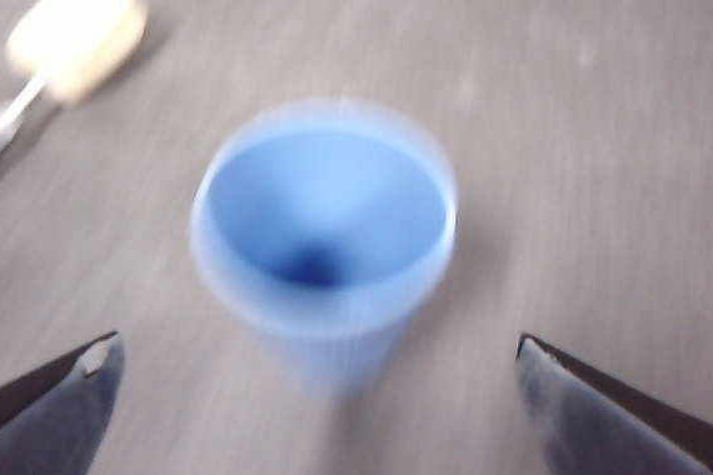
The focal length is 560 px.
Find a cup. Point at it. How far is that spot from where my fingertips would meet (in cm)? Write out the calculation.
Where the fingertips would meet: pixel (322, 346), depth ≈ 13.4 cm
Cup: pixel (325, 214), depth ≈ 22.4 cm
Ahead = object depth - fingertip depth = 22.4 - 13.4 = 9.0 cm
Right of the fingertips ≈ 0.1 cm
Down from the fingertips ≈ -3.5 cm
Distance = sqrt(ahead^2 + right^2 + down^2) = sqrt(9.0^2 + 0.1^2 + (-3.5)^2) = 9.7 cm
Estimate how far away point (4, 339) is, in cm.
27.1
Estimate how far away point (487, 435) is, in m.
0.237
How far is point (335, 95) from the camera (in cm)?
34.9
